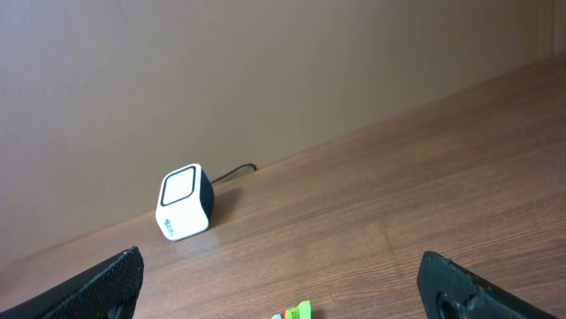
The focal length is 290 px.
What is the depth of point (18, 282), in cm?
64.7
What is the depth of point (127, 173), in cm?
65.4
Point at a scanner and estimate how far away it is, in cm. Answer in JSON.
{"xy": [184, 215], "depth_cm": 49.4}
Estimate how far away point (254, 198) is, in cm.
54.3
